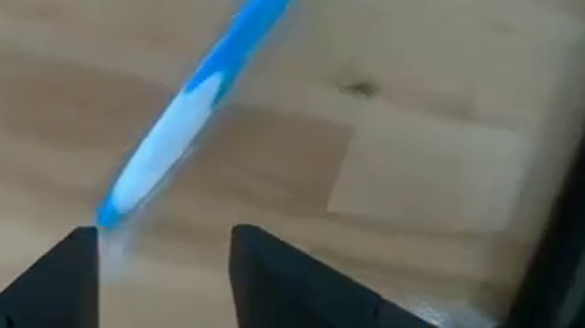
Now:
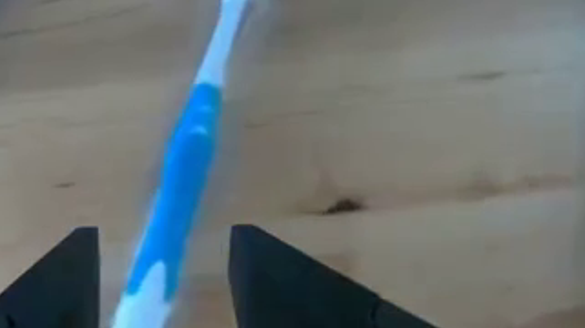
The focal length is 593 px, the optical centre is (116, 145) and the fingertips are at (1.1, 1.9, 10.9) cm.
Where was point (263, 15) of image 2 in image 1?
out of view
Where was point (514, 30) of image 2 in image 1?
out of view
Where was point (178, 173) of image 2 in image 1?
[256, 10]
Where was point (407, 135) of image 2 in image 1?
[424, 51]
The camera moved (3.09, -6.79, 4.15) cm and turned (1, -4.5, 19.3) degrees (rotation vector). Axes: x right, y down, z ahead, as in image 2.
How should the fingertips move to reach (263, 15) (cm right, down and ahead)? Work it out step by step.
In image 1: out of view, so can't triangulate
Depth ≈ 16.0 cm
Right of the camera = (x − centre x) × depth / focal length = (263 − 116) × 16.0 / 593 = 4.0 cm
Down from the camera = (y − centre y) × depth / focal length = (15 − 145) × 16.0 / 593 = -3.5 cm
Offset = (right, down, depth) − fingertips = (4.0, -3.5, 16.0) − (1.1, 1.9, 10.9) = (2.9, -5.4, 5.1) cm
If I closed now, would that point be between the fingertips? no
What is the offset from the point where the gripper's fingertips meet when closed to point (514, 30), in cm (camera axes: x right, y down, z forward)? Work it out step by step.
In image 1: out of view, so can't triangulate
Depth ≈ 16.4 cm
Right of the camera ≈ 11.2 cm
Down from the camera ≈ -3.2 cm
Offset = (right, down, depth) − fingertips = (11.2, -3.2, 16.4) − (1.1, 1.9, 10.9) = (10.1, -5.1, 5.5) cm
If I closed now, would that point be between the fingertips? no
